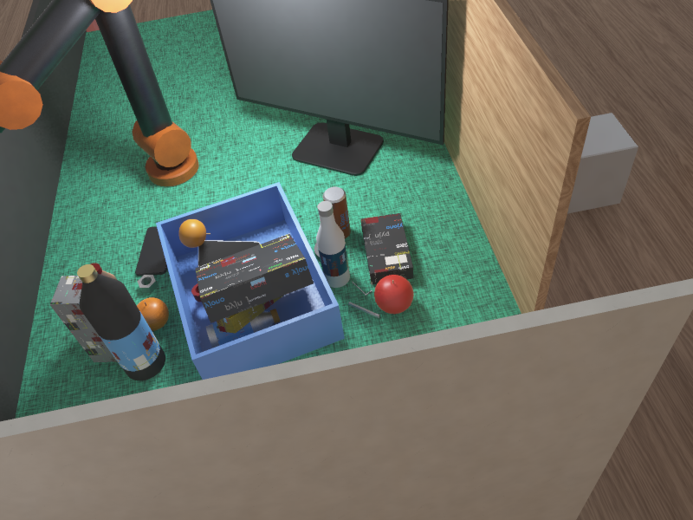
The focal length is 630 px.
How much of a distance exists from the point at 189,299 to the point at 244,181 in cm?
40.1

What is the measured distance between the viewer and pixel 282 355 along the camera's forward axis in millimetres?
1293

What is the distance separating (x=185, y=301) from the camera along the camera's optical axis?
1.382 m

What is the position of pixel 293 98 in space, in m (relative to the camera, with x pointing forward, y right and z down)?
(1.663, -0.141, -0.429)

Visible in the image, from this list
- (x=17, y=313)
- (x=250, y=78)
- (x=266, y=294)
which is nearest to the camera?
(x=266, y=294)

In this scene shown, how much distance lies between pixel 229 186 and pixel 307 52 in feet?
1.335

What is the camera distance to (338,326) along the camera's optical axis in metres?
1.292

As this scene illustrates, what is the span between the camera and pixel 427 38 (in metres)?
1.353

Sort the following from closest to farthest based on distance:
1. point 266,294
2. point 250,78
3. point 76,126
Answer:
point 266,294 → point 250,78 → point 76,126

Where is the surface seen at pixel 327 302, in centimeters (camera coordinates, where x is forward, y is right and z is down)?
(132.0, -3.9, 9.0)

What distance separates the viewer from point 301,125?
1824 millimetres

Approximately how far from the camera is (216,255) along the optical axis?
1454 millimetres

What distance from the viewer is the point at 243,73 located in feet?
5.499

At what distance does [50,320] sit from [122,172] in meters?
0.504

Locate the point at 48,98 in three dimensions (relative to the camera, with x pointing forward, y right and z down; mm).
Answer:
(1814, -861, -467)

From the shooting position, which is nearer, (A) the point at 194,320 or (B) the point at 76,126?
(A) the point at 194,320

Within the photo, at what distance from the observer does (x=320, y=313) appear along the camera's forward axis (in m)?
1.238

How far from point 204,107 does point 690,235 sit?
5.855 feet

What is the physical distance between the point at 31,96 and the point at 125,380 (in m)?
0.626

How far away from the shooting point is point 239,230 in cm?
154.4

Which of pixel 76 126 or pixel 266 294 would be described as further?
pixel 76 126

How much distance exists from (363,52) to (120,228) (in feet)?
2.480
